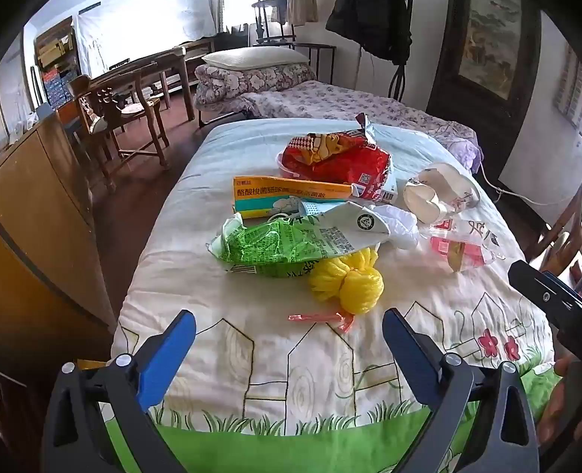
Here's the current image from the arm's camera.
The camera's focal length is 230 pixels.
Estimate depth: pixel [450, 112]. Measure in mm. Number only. 969
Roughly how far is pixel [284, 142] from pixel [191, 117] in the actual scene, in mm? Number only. 1976
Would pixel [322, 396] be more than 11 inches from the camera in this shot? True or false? false
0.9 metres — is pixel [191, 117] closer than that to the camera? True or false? false
